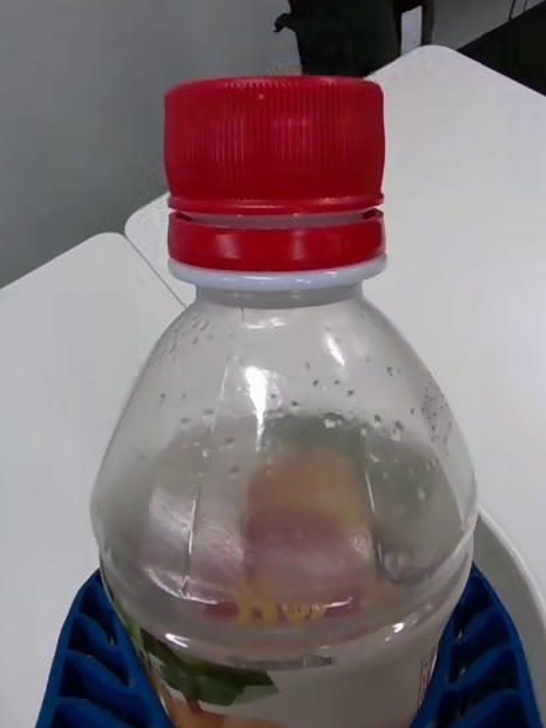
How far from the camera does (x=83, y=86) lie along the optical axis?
114.9 centimetres

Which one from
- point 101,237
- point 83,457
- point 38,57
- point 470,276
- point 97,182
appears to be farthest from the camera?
point 97,182

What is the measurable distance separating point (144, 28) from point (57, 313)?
799 millimetres

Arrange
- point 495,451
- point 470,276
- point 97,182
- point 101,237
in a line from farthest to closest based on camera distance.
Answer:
point 97,182, point 101,237, point 470,276, point 495,451

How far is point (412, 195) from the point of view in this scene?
697 mm

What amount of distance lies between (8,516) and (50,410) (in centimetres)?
12.0

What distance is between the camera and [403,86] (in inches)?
32.65

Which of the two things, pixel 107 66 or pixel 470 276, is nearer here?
pixel 470 276

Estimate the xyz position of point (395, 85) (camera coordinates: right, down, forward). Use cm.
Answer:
(19.2, -43.9, 83.4)

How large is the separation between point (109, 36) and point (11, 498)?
3.287ft

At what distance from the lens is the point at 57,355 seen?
0.63 meters

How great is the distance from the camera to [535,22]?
212.1 cm

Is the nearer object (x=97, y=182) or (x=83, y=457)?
(x=83, y=457)

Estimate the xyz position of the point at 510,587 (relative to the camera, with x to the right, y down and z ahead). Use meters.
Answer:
(0.116, 0.109, 0.250)

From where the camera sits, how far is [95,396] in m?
0.59

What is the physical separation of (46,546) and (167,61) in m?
1.10

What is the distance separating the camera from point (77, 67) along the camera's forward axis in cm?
112.2

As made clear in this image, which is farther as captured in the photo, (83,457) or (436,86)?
(436,86)

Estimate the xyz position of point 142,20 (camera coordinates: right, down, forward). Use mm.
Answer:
(-272, -719, 1121)

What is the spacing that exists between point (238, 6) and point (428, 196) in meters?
0.84

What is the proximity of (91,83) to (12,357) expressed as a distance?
0.79 metres

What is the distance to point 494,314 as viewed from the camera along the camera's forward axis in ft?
1.90

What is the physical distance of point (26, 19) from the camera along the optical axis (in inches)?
40.42
